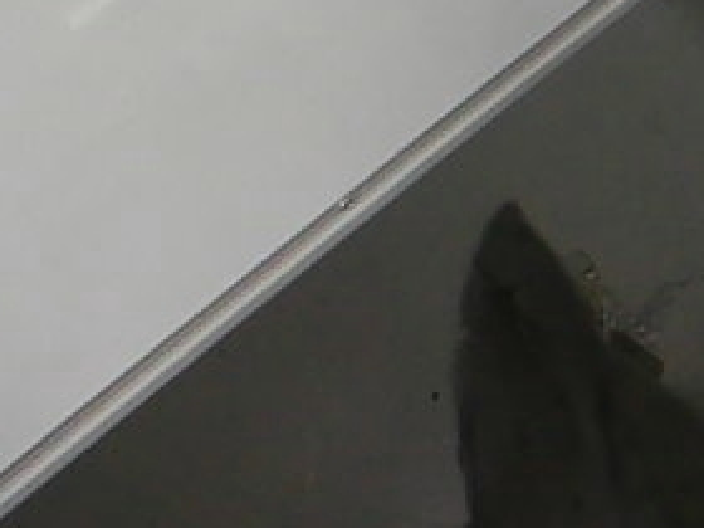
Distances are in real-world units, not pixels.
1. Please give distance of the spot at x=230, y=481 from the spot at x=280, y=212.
72.1 cm
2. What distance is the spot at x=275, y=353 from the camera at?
117.0 cm
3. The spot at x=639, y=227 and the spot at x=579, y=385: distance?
116.0 cm
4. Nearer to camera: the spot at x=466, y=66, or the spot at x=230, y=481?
the spot at x=466, y=66
